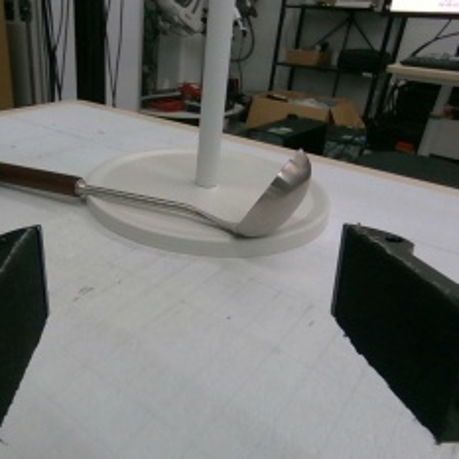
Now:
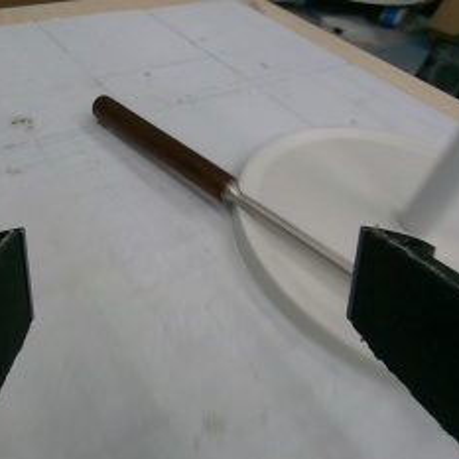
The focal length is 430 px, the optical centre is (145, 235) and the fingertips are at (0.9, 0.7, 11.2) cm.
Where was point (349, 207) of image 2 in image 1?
[165, 182]
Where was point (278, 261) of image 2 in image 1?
[120, 212]
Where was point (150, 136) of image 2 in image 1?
[15, 171]
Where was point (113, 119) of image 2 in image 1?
out of view
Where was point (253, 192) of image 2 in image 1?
[97, 185]
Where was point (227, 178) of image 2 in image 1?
[76, 179]
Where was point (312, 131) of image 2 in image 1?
[136, 154]
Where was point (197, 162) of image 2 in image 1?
[52, 175]
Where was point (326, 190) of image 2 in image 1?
[148, 177]
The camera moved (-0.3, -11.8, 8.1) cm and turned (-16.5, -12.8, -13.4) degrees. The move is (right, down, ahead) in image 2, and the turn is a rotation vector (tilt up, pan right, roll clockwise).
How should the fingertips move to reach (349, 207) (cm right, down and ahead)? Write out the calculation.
Same point in image 1: (165, 182)
Lens distortion: small
Without the rotation = (165, 182) rotated by (16.5, 12.8, 13.4) degrees = (299, 63)
Disparity in y = 63 - 207 = -144 px
Pixels from centre = 63 - 235 = -172 px
Depth = (focal length * move down - pixels from centre * move ahead) / disparity = (430 * (-11.8) - (-172) * 8.1) / (-144) = (-5074 - (-1393.2)) / (-144) = -3680.8 / (-144) = 25.6 cm
Right of the camera: about 12.3 cm
Down from the camera: about -1.7 cm
From the fingertips = (right, down, depth) - fingertips = (12.3, -1.7, 25.6) - (0.9, 0.7, 11.2) = (11.4, -2.4, 14.4) cm
Would the fingertips close on that exact spot? no
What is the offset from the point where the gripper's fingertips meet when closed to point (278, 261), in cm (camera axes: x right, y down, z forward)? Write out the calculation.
Same point in image 1: (120, 212)
Lens distortion: small
Without the rotation = (120, 212) rotated by (16.5, 12.8, 13.4) degrees = (240, 88)
Disparity in y = 88 - 261 = -173 px
Pixels from centre = 88 - 235 = -147 px
Depth = (focal length * move down - pixels from centre * move ahead) / disparity = (430 * (-11.8) - (-147) * 8.1) / (-173) = (-5074 - (-1190.7)) / (-173) = -3883.3 / (-173) = 22.4 cm
Right of the camera = (x - centre x) * depth / focal length = (278 - 145) * 22.4 / 430 = 6.9 cm
Down from the camera = (y - centre y) * depth / focal length = (261 - 235) * 22.4 / 430 = 1.4 cm
From the fingertips = (right, down, depth) - fingertips = (6.9, 1.4, 22.4) - (0.9, 0.7, 11.2) = (6.0, 0.7, 11.2) cm
Would the fingertips close on that exact spot? no
